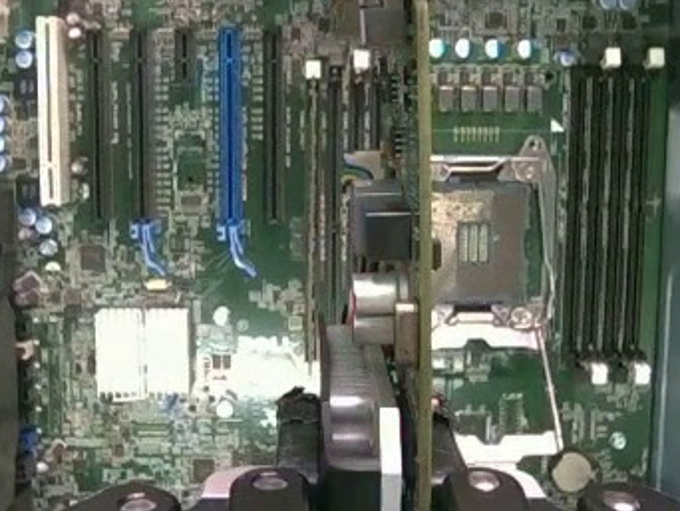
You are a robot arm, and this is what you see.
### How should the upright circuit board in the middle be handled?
Hold it gently by its edges and avoid bending it or touching its contacts.

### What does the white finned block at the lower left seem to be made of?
Metal

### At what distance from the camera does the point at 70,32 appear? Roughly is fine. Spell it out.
thirteen inches

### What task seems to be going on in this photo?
Installing or removing a computer part

